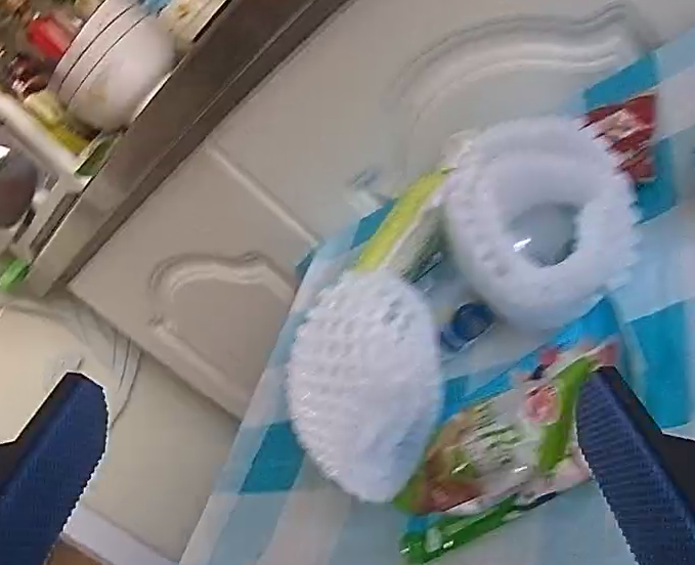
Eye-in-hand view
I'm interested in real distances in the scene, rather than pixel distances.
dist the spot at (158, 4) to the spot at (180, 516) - 0.729 m
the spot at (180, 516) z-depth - 0.910 m
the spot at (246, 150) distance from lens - 0.536 m
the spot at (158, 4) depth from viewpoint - 0.630 m
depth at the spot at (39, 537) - 0.086 m
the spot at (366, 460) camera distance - 0.252 m
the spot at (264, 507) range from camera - 0.358 m
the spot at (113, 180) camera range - 0.590 m
